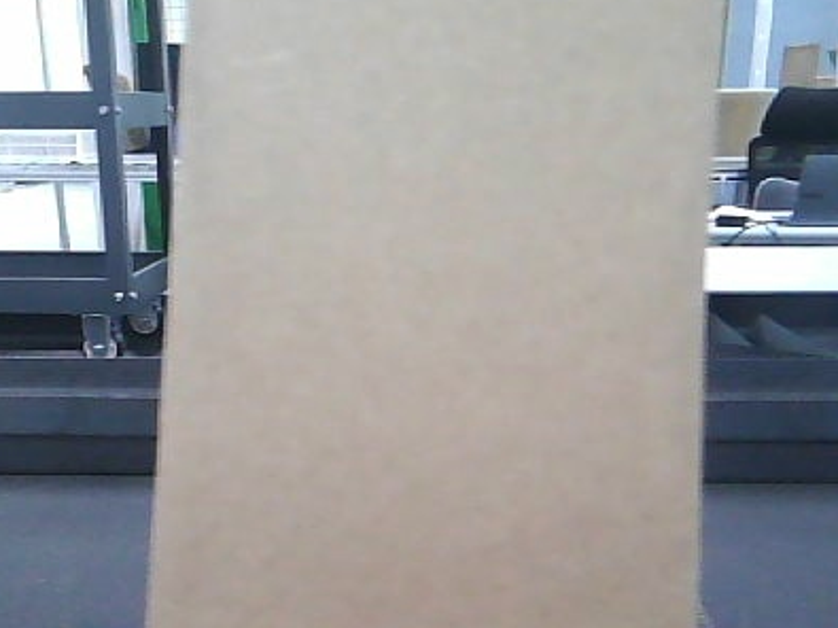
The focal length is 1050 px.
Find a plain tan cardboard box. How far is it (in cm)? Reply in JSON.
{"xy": [425, 603], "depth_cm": 9.4}
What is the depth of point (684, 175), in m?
0.095
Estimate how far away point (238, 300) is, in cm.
9.6
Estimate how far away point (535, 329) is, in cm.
9.5
